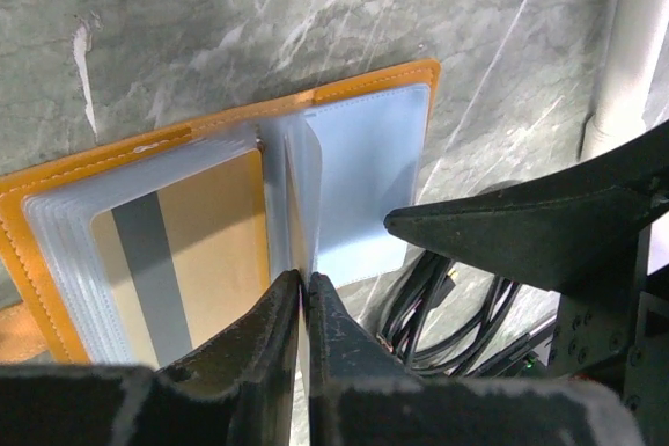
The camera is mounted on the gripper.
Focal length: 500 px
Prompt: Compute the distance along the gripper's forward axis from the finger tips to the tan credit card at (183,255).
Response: 0.8 cm.

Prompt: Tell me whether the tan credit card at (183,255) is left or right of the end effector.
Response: Left.

